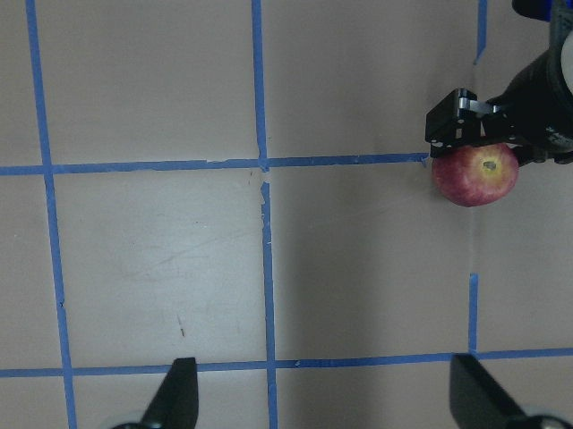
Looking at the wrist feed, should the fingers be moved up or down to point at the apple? up
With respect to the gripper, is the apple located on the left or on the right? right
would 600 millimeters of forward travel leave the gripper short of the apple nope
